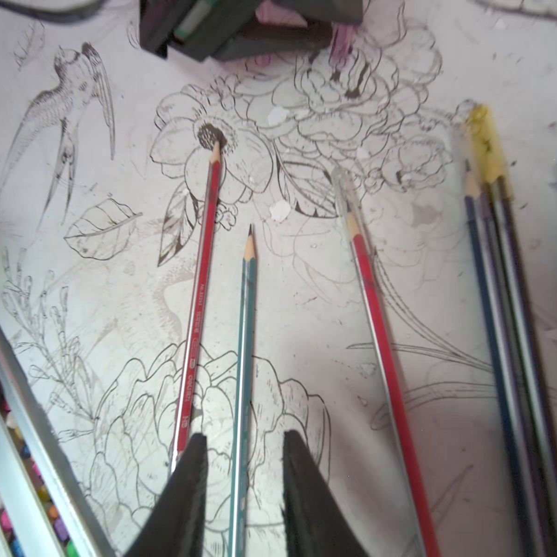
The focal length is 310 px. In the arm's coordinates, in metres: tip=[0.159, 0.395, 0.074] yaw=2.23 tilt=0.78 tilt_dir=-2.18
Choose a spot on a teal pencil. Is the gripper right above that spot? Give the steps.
Teal pencil: at (249, 265)
Where the gripper would land: (280, 421)
Gap right in the picture ≈ -0.013 m
Gap up in the picture ≈ 0.072 m
Picture right, in the arm's axes = (cos(yaw), sin(yaw)) = (cos(2.23), sin(2.23)) = (-0.612, 0.790)
Picture up, in the arm's axes = (-sin(yaw), cos(yaw)) = (-0.790, -0.612)
Move = gap right · picture right + gap up · picture up = -0.013 · (-0.612, 0.790) + 0.072 · (-0.790, -0.612) = (-0.049, -0.054) m
Goal = tip + move = (0.159, 0.395) + (-0.049, -0.054) = (0.110, 0.341) m
Length of the move = √((-0.049)² + (-0.054)²) = 0.073 m
Lined up (within 0.02 m)? 0.073 ≥ 0.02, so no
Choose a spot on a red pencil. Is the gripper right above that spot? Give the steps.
Red pencil: at (202, 268)
Where the gripper would land: (280, 421)
Gap right in the picture ≈ -0.040 m
Gap up in the picture ≈ 0.073 m
Picture right, in the arm's axes = (cos(yaw), sin(yaw)) = (cos(2.23), sin(2.23)) = (-0.612, 0.790)
Picture up, in the arm's axes = (-sin(yaw), cos(yaw)) = (-0.790, -0.612)
Move = gap right · picture right + gap up · picture up = -0.040 · (-0.612, 0.790) + 0.073 · (-0.790, -0.612) = (-0.033, -0.076) m
Goal = tip + move = (0.159, 0.395) + (-0.033, -0.076) = (0.126, 0.319) m
Length of the move = √((-0.033)² + (-0.076)²) = 0.083 m
Lined up (within 0.02 m)? 0.083 ≥ 0.02, so no
